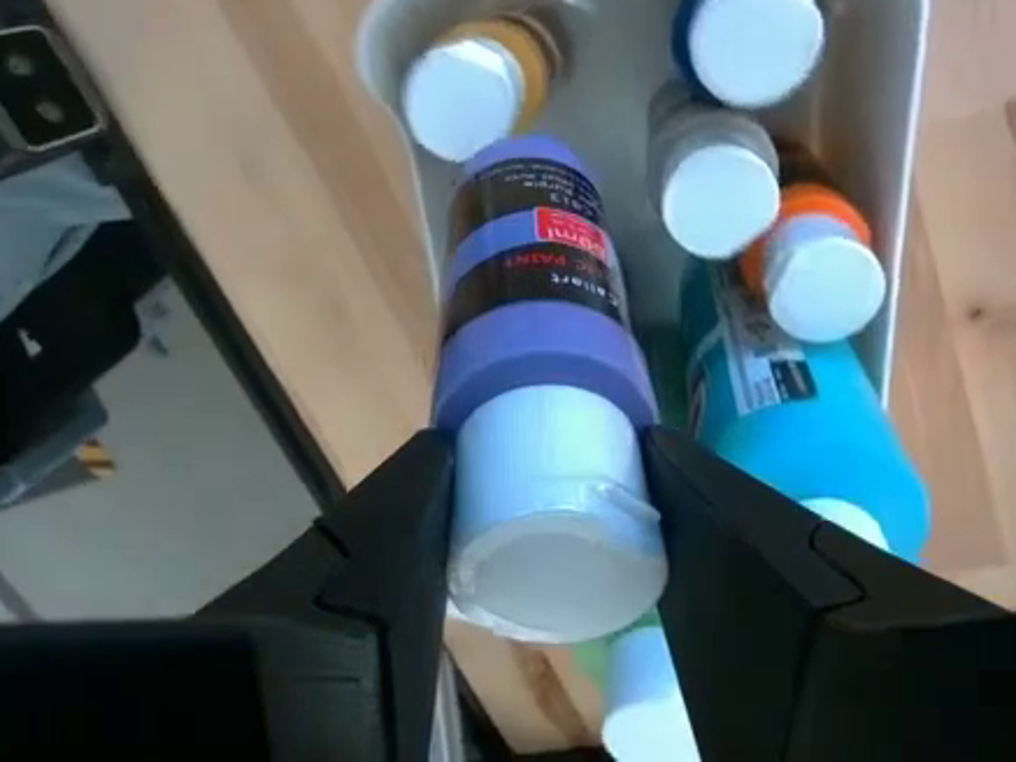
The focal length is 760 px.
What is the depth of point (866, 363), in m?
0.21
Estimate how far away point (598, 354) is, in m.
0.10
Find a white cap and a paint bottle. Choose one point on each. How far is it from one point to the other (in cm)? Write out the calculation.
White cap: at (556, 563), depth ≈ 8.8 cm
Paint bottle: at (475, 91), depth ≈ 17.6 cm
Offset in the image plane ≈ 8.4 cm
Depth offset = 17.6 - 8.8 = 8.8 cm
Total distance = √(offset in the image plane² + depth offset²) = √(8.4² + 8.8²) = 12.2 cm
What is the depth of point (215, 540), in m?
1.61
